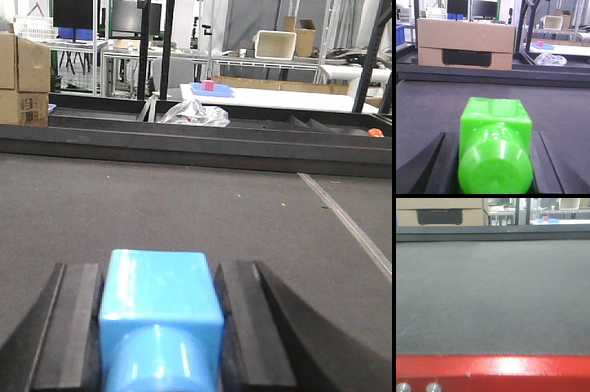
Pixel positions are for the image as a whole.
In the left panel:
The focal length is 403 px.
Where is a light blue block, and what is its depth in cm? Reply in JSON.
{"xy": [158, 294], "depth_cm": 9.6}
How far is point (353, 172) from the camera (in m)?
1.042
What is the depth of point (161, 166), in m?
1.036
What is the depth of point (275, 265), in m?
0.646
